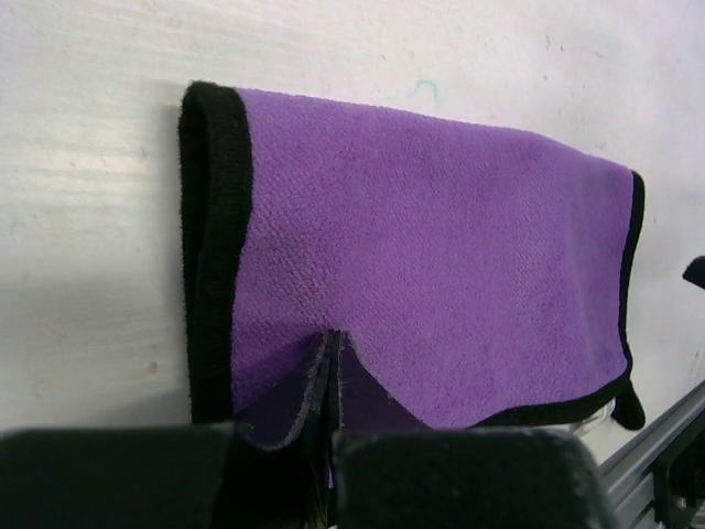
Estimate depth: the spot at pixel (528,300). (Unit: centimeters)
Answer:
21.1 centimeters
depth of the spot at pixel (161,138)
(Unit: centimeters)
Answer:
11.9 centimeters
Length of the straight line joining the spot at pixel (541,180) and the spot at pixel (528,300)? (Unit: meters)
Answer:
0.060 meters
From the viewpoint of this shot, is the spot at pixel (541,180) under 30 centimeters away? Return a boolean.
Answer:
true
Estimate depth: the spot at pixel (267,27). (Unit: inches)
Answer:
5.4 inches
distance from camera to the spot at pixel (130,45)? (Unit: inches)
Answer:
4.5 inches
